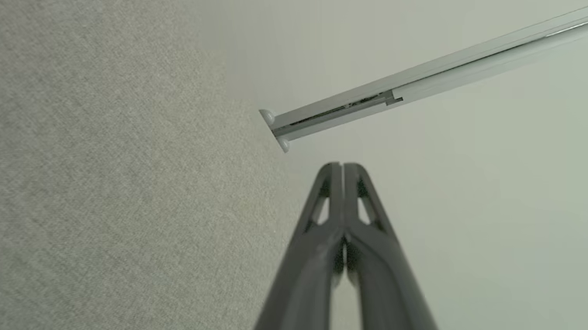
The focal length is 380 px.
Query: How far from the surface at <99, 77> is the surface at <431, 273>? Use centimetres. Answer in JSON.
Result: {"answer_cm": 101.7}
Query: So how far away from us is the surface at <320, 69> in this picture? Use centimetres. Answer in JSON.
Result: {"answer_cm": 74.7}
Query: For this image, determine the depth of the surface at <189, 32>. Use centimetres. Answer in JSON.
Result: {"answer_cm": 36.5}
